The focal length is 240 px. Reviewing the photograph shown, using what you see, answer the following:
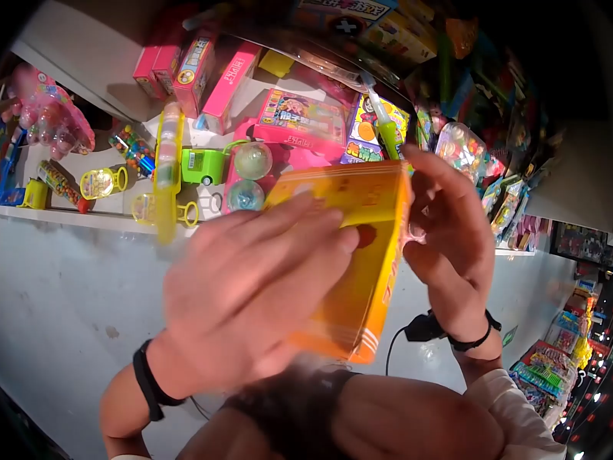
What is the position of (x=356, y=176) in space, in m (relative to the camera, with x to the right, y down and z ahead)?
(0.029, -0.032, 0.135)

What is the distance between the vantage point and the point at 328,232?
103 mm

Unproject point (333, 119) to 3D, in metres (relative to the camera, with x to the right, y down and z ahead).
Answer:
(0.034, -0.145, 0.285)

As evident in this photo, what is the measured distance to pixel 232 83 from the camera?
20.4 centimetres

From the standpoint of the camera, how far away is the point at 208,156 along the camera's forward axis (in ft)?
0.833

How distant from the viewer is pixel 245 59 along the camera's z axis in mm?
201

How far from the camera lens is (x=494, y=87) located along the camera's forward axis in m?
0.277

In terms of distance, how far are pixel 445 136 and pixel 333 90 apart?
18.2 cm

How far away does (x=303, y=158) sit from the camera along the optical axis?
300 mm

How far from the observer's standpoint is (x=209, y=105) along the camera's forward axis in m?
0.201

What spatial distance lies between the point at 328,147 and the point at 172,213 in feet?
0.658

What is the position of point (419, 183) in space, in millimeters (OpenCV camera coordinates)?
(82, -35, 156)

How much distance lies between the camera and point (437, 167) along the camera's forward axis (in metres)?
0.116

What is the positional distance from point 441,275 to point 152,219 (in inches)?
11.82

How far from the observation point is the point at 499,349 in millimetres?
229

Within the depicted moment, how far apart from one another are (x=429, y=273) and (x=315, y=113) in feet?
0.798
